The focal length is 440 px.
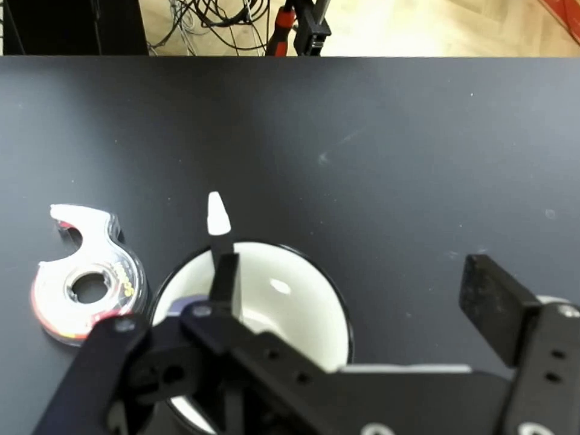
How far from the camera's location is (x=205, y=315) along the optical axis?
0.375ft

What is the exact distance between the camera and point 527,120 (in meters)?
0.467

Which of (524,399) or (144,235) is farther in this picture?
(144,235)

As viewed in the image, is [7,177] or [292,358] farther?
[7,177]

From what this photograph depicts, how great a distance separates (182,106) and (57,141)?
101 millimetres

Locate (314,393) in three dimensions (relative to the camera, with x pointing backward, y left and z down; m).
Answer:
(-0.080, -0.004, 0.032)

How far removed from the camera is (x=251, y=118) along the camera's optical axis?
37.9 centimetres

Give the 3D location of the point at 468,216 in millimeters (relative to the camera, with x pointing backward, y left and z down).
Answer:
(-384, -151, -1)

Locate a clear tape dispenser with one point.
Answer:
(87, 275)

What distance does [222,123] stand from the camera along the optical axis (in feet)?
1.210

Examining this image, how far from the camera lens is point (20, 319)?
260 millimetres

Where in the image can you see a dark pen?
(216, 218)

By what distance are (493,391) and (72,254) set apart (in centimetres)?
25.1

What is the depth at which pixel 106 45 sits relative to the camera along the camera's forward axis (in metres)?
0.505

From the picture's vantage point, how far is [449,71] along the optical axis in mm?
476

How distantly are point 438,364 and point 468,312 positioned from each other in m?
0.167

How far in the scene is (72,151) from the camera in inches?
12.67

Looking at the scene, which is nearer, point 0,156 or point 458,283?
point 0,156

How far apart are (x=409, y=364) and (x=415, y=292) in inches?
2.13
